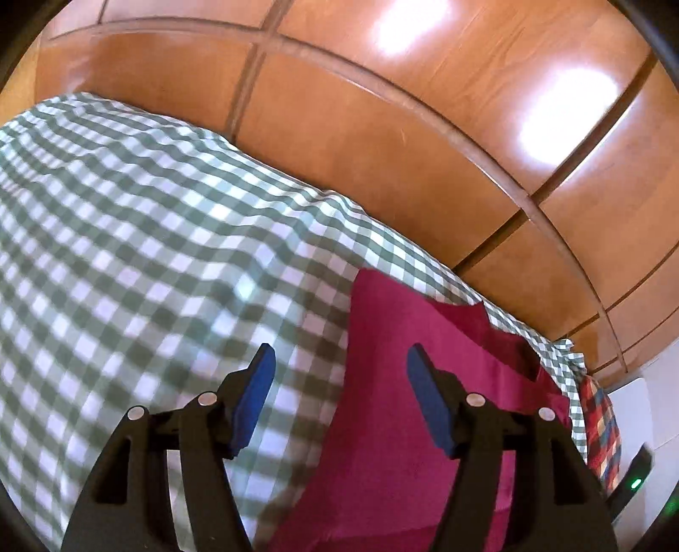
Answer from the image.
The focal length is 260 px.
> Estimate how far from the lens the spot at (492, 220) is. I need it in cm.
Its depth is about 30.0 cm.
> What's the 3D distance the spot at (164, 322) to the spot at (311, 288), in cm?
Somewhere around 10.6 cm.
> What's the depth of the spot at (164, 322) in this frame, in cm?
The spot at (164, 322) sits about 12.1 cm away.
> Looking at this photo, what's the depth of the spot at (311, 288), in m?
The depth is 0.191 m.
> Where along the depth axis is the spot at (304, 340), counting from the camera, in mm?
The camera is 166 mm from the spot at (304, 340).
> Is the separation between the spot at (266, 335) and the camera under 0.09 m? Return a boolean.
false
